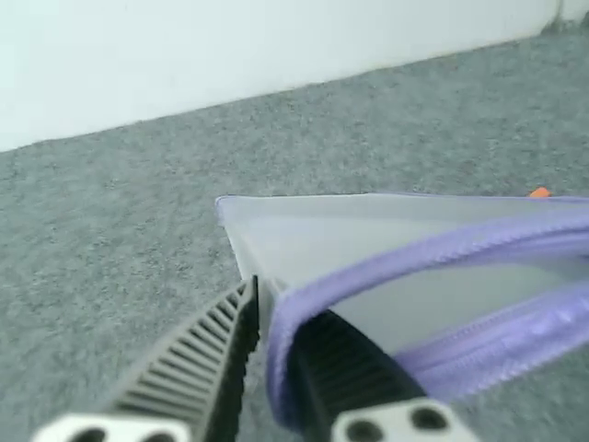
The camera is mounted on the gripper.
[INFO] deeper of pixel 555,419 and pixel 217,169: pixel 217,169
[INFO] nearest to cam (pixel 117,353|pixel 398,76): pixel 117,353
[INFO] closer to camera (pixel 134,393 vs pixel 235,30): pixel 134,393
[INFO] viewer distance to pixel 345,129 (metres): 0.477
